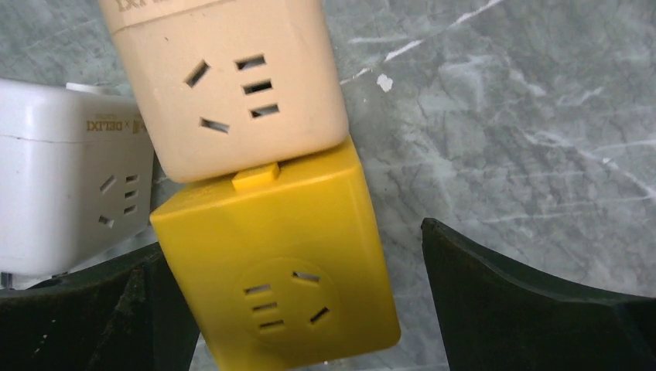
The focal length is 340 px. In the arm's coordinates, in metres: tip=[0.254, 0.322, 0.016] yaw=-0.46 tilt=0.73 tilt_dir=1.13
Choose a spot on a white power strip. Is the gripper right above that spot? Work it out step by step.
White power strip: pixel (76, 147)
Going straight down, the gripper lands at: (321, 226)
Gap right in the picture ≈ -0.070 m
Gap up in the picture ≈ 0.037 m
Picture right, in the arm's axes = (cos(yaw), sin(yaw)) = (cos(-0.46), sin(-0.46)) = (0.896, -0.444)
Picture up, in the arm's axes = (-sin(yaw), cos(yaw)) = (0.444, 0.896)
Move = gap right × picture right + gap up × picture up = -0.070 × (0.896, -0.444) + 0.037 × (0.444, 0.896) = (-0.046, 0.064) m
Target = tip + move = (0.254, 0.322) + (-0.046, 0.064) = (0.208, 0.386) m
Distance to move = √((-0.046)² + 0.064²) = 0.079 m
Lined up (within 0.02 m)? 0.079 ≥ 0.02, so no
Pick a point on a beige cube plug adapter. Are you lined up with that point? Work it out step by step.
Beige cube plug adapter: pixel (228, 59)
Going straight down, the gripper lands at: (321, 226)
Gap right in the picture ≈ -0.019 m
Gap up in the picture ≈ 0.060 m
Picture right, in the arm's axes = (cos(yaw), sin(yaw)) = (cos(-0.46), sin(-0.46)) = (0.896, -0.444)
Picture up, in the arm's axes = (-sin(yaw), cos(yaw)) = (0.444, 0.896)
Move = gap right × picture right + gap up × picture up = -0.019 × (0.896, -0.444) + 0.060 × (0.444, 0.896) = (0.010, 0.062) m
Target = tip + move = (0.254, 0.322) + (0.010, 0.062) = (0.264, 0.384) m
Distance to move = √(0.010² + 0.062²) = 0.063 m
Lined up (within 0.02 m)? 0.063 ≥ 0.02, so no
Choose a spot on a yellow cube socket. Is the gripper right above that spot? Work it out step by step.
Yellow cube socket: pixel (267, 232)
Going straight down, the gripper lands at: (321, 226)
Gap right in the picture ≈ -0.011 m
Gap up in the picture ≈ 0.015 m
Picture right, in the arm's axes = (cos(yaw), sin(yaw)) = (cos(-0.46), sin(-0.46)) = (0.896, -0.444)
Picture up, in the arm's axes = (-sin(yaw), cos(yaw)) = (0.444, 0.896)
Move = gap right × picture right + gap up × picture up = -0.011 × (0.896, -0.444) + 0.015 × (0.444, 0.896) = (-0.003, 0.018) m
Target = tip + move = (0.254, 0.322) + (-0.003, 0.018) = (0.251, 0.340) m
Distance to move = √((-0.003)² + 0.018²) = 0.018 m
Lined up (within 0.02 m)? 0.018 < 0.02, so yes
